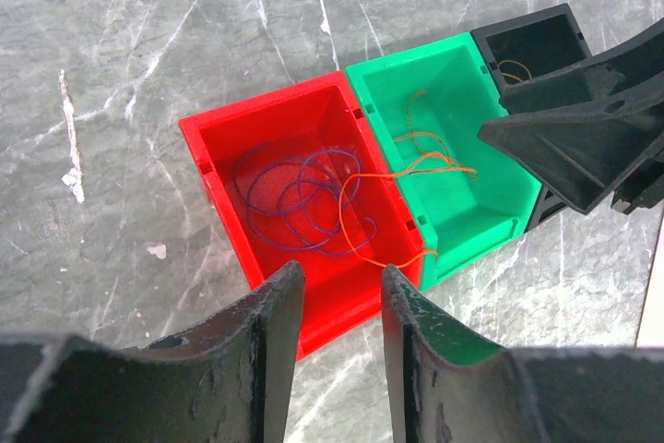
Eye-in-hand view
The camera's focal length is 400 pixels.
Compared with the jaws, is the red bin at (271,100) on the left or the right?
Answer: To bring the tool in line with the red bin at (271,100), nudge it left.
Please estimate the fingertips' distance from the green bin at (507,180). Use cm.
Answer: The distance separating the green bin at (507,180) from the fingertips is 24.6 cm.
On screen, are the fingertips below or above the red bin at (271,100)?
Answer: The fingertips appear below the red bin at (271,100) in the 2D image.
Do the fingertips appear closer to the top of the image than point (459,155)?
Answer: No.
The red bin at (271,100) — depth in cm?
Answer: The red bin at (271,100) sits 26.8 cm from the camera.
